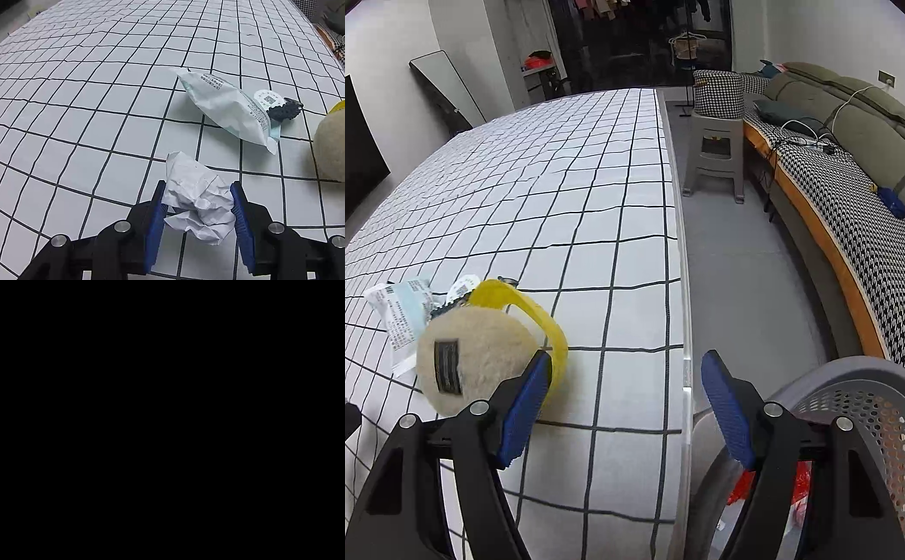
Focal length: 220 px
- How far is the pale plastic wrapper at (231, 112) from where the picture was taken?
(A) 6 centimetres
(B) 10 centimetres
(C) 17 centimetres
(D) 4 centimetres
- C
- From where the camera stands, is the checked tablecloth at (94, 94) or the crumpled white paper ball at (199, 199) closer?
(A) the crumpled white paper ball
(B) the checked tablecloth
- A
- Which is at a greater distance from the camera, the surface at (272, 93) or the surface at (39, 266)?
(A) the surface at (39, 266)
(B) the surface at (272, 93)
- B
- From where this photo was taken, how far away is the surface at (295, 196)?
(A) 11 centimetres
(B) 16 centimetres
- B
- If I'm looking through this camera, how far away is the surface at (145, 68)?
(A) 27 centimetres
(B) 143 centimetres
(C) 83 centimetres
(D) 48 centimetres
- A
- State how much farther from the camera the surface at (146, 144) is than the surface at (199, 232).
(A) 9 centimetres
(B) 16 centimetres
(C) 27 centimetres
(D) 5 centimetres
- A
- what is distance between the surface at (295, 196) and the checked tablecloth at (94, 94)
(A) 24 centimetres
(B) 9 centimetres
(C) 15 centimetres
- A
